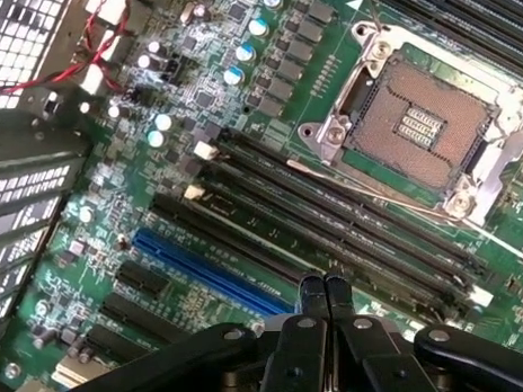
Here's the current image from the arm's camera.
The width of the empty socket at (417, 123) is 0.06 metres.
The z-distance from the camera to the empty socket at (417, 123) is 0.22 metres.
